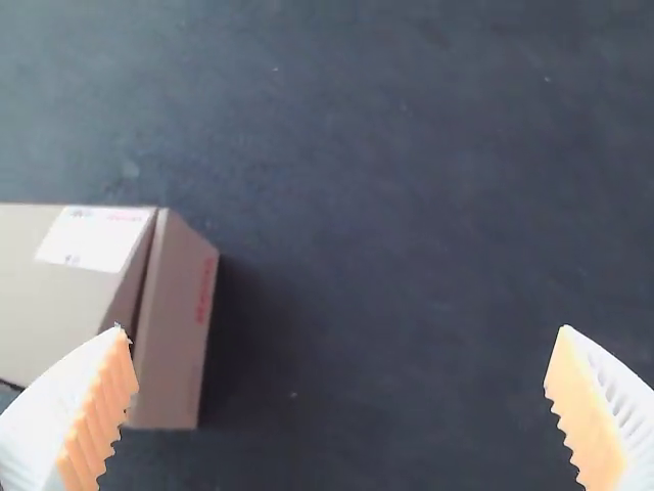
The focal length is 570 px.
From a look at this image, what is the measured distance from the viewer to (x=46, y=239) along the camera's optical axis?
29.0 centimetres

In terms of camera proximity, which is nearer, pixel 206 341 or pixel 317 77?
pixel 206 341

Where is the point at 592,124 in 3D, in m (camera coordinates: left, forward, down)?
(-0.195, 0.375, -0.101)

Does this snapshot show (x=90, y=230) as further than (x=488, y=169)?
No

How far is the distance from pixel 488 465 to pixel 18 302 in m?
0.299

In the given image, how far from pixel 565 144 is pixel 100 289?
1.062ft

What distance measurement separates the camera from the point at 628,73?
1.257ft

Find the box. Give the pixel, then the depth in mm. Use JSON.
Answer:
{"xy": [92, 308], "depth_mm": 262}

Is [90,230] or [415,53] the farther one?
[415,53]

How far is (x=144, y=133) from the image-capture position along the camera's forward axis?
437 millimetres

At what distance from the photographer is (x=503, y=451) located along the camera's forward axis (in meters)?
0.321

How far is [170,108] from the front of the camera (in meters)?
0.440

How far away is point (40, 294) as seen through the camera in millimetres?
271

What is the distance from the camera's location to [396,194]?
15.10 inches

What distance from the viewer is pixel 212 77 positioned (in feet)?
1.452

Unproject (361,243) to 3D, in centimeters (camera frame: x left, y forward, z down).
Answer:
(-1.8, 37.7, -0.9)

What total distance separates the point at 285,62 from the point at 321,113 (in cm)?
6.2

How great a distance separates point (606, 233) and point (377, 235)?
163 millimetres
